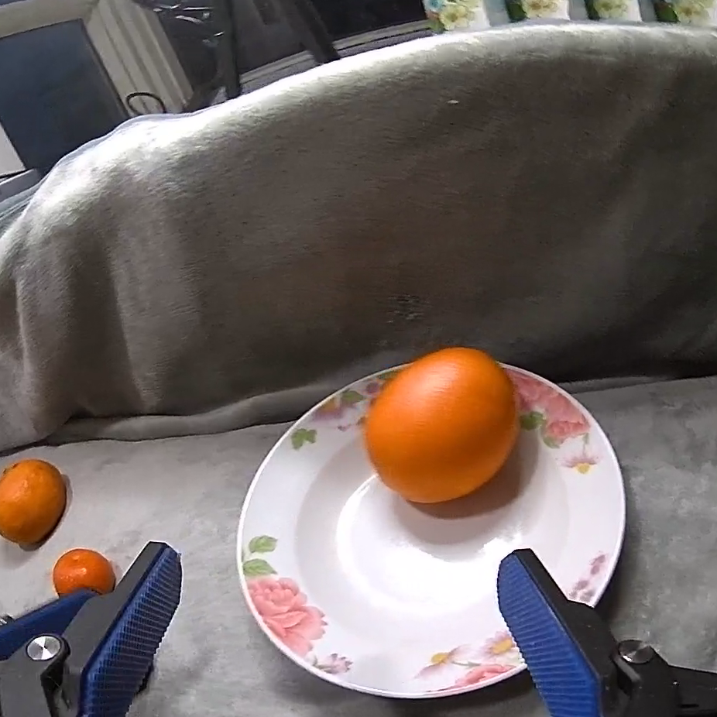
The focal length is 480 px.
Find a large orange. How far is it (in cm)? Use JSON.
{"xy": [441, 423], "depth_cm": 19.3}
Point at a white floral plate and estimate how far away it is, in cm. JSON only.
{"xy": [372, 588], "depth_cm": 21.4}
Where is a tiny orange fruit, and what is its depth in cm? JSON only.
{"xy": [80, 571], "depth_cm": 25.0}
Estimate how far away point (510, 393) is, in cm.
19.7
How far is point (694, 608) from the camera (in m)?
0.148
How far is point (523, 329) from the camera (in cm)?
24.2
